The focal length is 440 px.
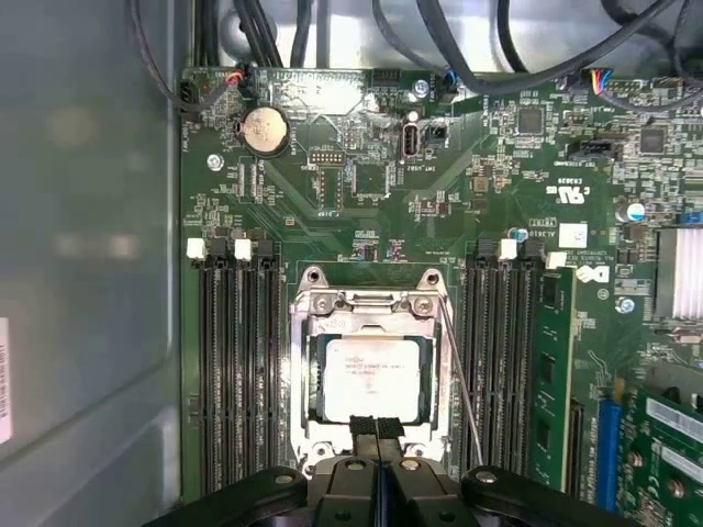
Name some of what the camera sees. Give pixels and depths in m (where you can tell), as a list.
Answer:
- circuit board (363, 187): 0.207 m
- thin wire lever (461, 378)
- cpu (374, 376): 0.204 m

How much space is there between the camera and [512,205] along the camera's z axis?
0.208 metres

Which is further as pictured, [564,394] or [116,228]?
[564,394]

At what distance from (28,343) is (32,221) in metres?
0.032

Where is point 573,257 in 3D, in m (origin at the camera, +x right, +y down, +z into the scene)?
(0.108, -0.006, 0.209)

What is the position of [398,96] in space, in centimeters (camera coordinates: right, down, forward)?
(2.2, -8.2, 20.5)

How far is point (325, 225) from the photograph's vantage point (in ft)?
0.681

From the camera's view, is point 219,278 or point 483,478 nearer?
point 483,478

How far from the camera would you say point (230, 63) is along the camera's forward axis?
0.219m

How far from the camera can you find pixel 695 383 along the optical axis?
0.164 m

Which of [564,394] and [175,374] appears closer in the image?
[564,394]

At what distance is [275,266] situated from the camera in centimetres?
20.5

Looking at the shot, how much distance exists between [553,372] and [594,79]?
129 millimetres

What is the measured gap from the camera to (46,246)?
0.390ft

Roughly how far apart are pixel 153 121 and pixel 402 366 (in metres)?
0.154

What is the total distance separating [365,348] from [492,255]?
0.239 ft

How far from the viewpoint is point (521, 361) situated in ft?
0.685

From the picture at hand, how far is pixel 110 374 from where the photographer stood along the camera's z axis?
153 millimetres
